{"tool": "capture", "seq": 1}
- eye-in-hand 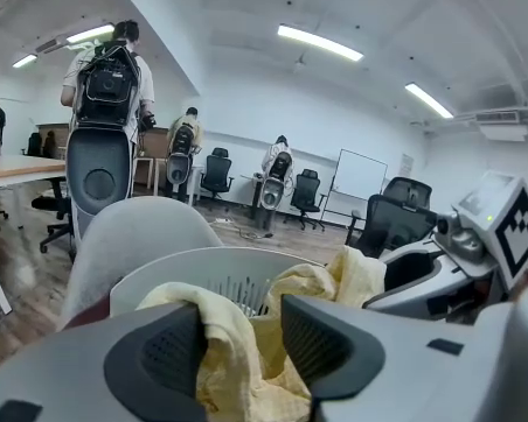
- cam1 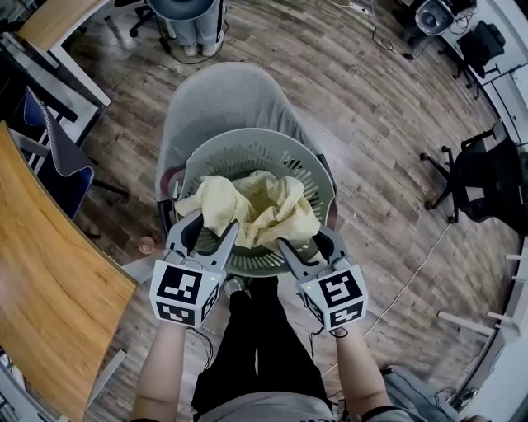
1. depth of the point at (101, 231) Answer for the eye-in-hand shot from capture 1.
approx. 21 centimetres
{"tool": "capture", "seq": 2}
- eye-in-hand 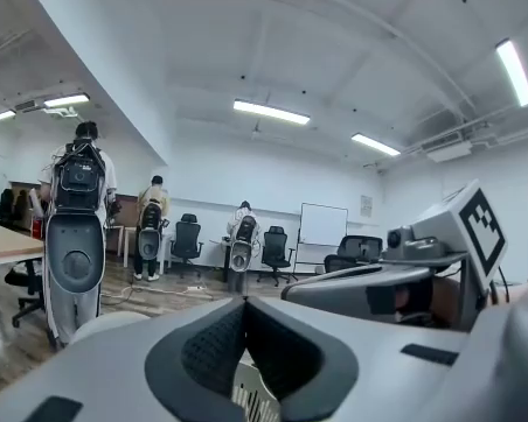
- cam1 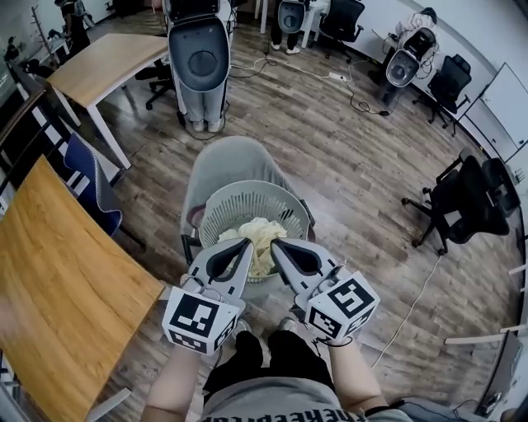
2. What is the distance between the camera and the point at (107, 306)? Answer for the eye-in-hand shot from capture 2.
approx. 120 centimetres
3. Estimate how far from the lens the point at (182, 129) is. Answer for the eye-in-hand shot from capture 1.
approx. 197 centimetres
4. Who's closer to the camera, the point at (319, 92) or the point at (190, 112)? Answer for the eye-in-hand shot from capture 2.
the point at (319, 92)
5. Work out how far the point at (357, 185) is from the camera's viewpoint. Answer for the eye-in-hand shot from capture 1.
approx. 333 centimetres
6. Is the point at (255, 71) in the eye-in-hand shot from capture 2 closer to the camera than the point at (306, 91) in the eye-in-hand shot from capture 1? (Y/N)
Y
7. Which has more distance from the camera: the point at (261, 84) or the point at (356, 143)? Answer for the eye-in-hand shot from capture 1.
the point at (356, 143)
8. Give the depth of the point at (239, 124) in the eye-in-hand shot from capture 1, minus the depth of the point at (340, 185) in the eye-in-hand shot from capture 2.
-107 centimetres
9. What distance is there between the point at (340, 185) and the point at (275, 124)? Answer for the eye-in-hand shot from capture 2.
approx. 209 centimetres
